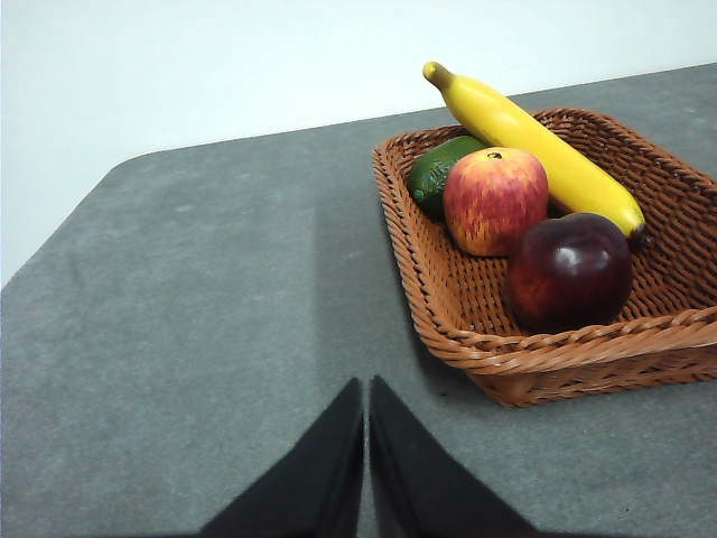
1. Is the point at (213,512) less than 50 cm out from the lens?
Yes.
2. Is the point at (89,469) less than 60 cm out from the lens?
Yes.
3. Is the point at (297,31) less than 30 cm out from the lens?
No.
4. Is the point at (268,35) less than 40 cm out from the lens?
No.
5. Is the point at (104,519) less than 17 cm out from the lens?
No.
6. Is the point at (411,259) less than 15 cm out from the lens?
No.
